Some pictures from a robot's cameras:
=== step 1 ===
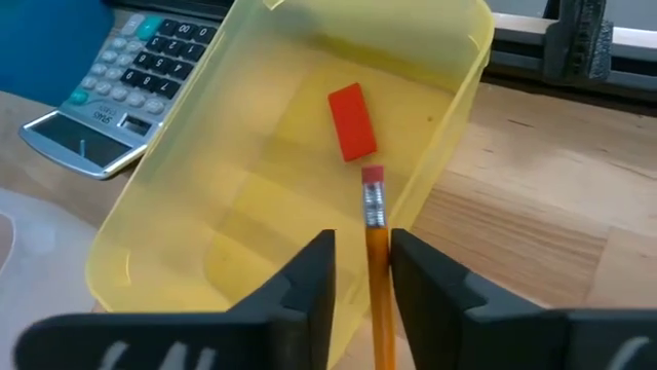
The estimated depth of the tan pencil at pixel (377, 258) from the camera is 10 centimeters.
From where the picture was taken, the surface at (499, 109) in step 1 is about 18 centimeters away.
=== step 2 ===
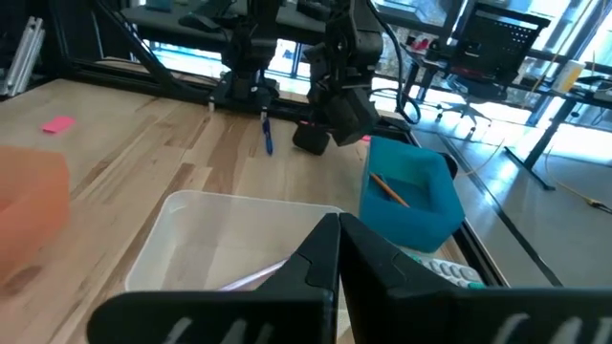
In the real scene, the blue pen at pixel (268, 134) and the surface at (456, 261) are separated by 38 centimeters, point to point.
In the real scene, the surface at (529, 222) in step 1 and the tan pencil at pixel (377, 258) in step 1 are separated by 10 centimeters, point to point.
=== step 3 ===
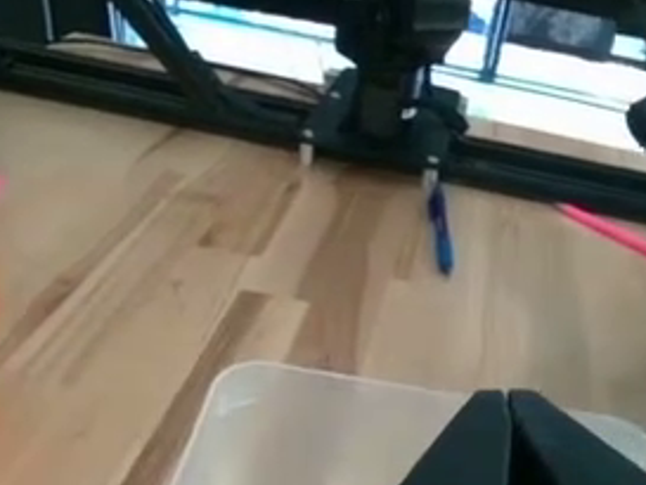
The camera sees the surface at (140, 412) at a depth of 39 centimeters.
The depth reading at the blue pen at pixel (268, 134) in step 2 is 59 centimeters.
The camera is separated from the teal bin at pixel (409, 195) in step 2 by 51 centimeters.
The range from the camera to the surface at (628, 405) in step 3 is 43 centimeters.
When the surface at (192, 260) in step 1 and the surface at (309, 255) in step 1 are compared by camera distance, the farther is the surface at (192, 260) in step 1.
